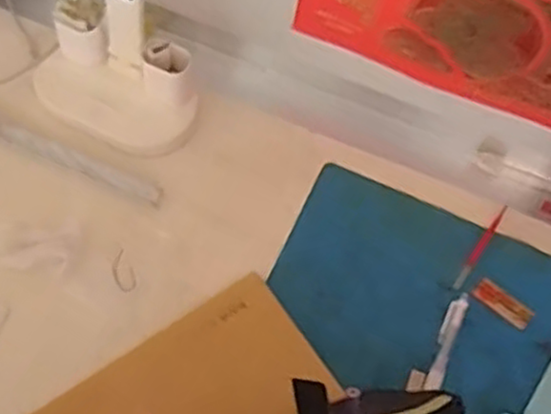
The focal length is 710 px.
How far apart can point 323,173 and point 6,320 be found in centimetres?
33.2

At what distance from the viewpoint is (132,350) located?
616mm

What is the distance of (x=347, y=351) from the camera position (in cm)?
63.4

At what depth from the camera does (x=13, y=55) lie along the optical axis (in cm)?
70.8

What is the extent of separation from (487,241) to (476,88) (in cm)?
14.1

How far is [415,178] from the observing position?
0.710 m

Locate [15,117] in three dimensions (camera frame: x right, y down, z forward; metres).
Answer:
(-0.255, -0.088, 0.676)

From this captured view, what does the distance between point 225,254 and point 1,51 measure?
31.4 centimetres

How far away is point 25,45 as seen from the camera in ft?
2.371

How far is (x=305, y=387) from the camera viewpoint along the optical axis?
0.442 metres

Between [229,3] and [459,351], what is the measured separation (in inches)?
15.04

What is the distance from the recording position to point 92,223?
64.5 cm

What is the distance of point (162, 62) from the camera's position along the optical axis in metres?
0.666

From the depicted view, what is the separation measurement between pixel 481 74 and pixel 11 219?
0.441 metres

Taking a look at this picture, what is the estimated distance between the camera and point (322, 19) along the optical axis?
666 mm

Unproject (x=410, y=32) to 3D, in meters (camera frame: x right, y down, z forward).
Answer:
(0.112, -0.147, 0.640)

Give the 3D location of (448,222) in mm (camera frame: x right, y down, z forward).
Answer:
(161, 17, 703)

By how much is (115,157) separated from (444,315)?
33.8 cm
